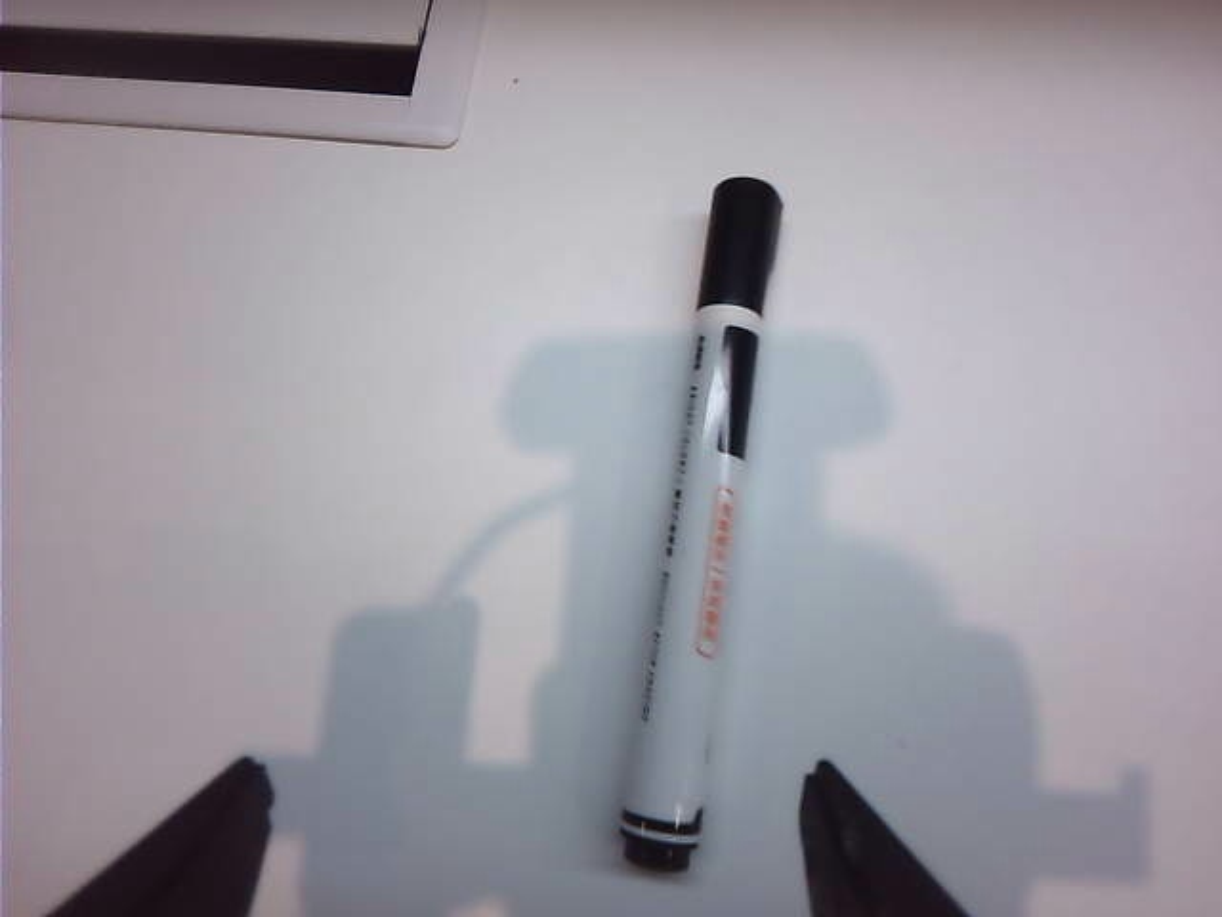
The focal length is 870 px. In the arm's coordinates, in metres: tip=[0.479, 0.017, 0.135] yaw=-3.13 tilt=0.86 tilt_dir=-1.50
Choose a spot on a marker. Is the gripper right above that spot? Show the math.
Marker: pixel (663, 803)
Spot straight below the gripper: (613, 762)
Error right in the picture ~ 0.011 m
Error up in the picture ~ -0.007 m
Picture right, in the arm's axes = (cos(yaw), sin(yaw)) = (cos(-3.13), sin(-3.13)) = (-1.000, -0.012)
Picture up, in the arm's axes = (-sin(yaw), cos(yaw)) = (0.012, -1.000)
Move = error right * picture right + error up * picture up = 0.011 * (-1.000, -0.012) + (-0.007) * (0.012, -1.000) = (-0.011, 0.007) m
Target = tip + move = (0.479, 0.017) + (-0.011, 0.007) = (0.468, 0.024) m
Length of the move = sqrt((-0.011)**2 + 0.007**2) = 0.013 m
Lined up (within 0.02 m)? 0.013 < 0.02, so yes
